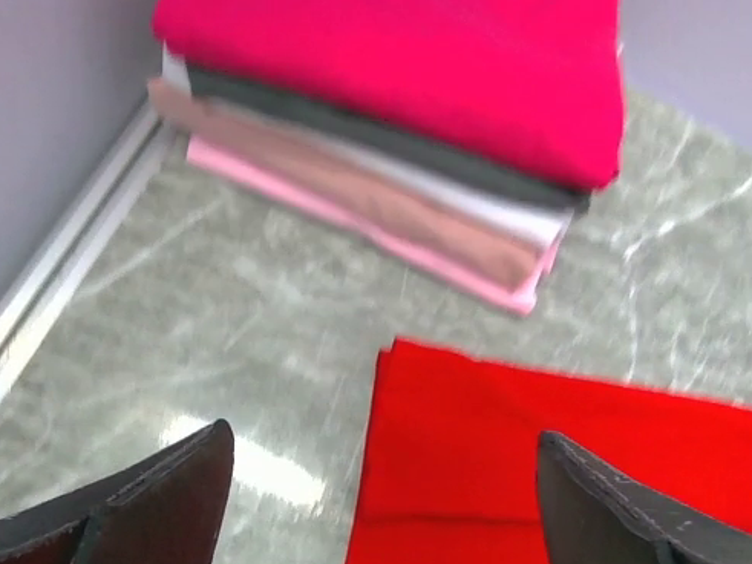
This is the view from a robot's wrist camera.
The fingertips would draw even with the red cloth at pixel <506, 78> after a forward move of 9.4 in.
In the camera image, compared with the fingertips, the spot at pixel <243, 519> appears lower.
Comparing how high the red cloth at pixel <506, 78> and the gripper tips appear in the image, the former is higher.
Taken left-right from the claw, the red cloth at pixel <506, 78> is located 2.2 in to the right.
